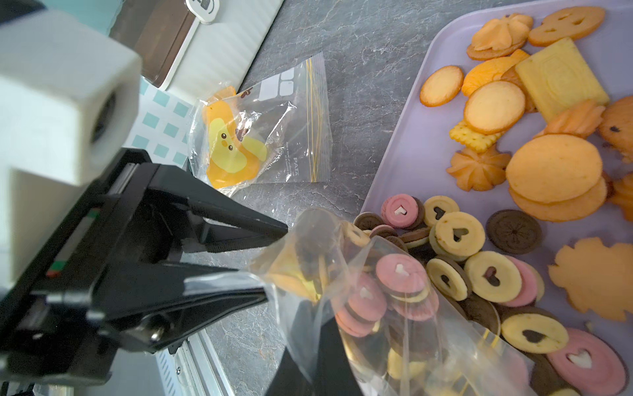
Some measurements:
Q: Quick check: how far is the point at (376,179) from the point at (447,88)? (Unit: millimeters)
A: 108 mm
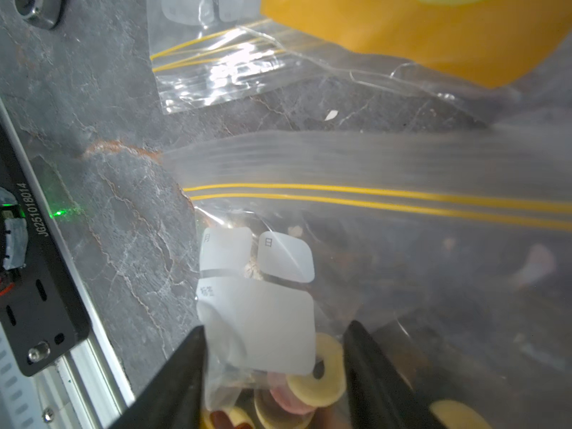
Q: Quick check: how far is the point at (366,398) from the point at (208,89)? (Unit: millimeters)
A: 153 mm
